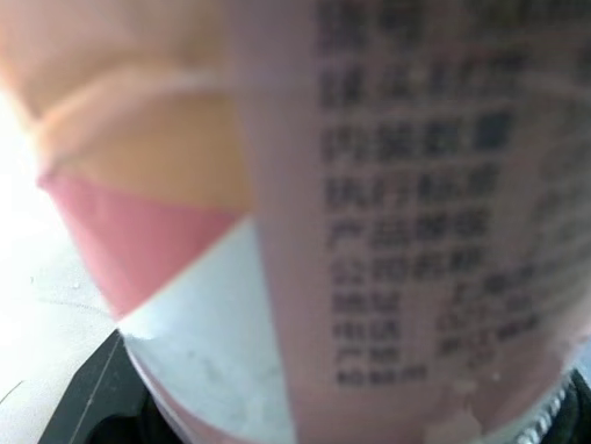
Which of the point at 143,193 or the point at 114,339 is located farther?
the point at 114,339

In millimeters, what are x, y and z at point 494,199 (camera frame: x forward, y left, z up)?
(44, -19, 2)

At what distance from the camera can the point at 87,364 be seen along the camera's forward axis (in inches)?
2.67

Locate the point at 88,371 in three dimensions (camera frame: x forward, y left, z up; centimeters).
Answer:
(6.7, 3.0, -2.2)

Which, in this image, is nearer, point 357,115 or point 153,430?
point 357,115

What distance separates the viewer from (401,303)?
47 mm

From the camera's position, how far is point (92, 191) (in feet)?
0.168

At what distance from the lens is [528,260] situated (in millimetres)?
49

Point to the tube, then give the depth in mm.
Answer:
[424, 184], 43 mm

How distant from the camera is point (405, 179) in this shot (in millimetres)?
43

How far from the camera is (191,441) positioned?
62 millimetres

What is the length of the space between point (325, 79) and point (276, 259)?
1.8 centimetres

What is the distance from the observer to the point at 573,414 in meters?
0.060

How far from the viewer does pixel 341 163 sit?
4.2 cm

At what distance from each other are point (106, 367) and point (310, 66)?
0.053 metres
